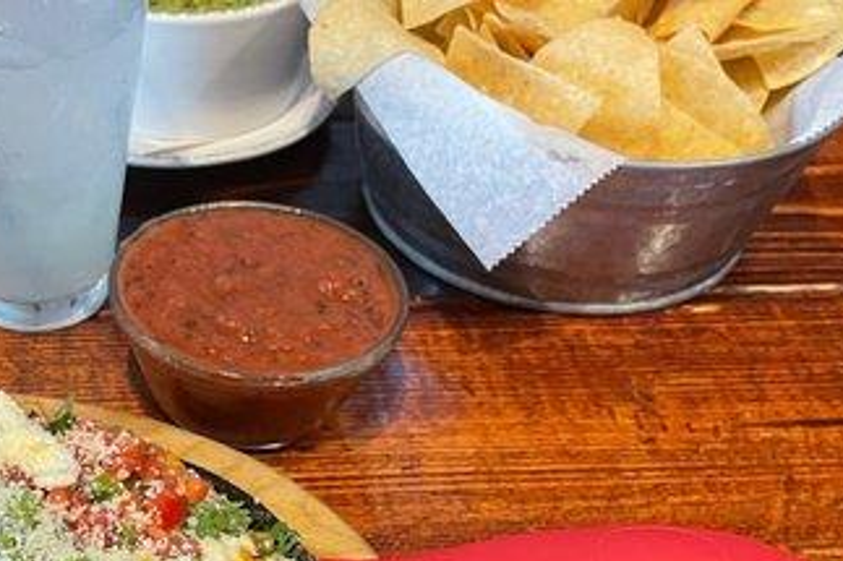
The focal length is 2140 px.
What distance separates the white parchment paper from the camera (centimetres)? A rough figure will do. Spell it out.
seventy-eight centimetres

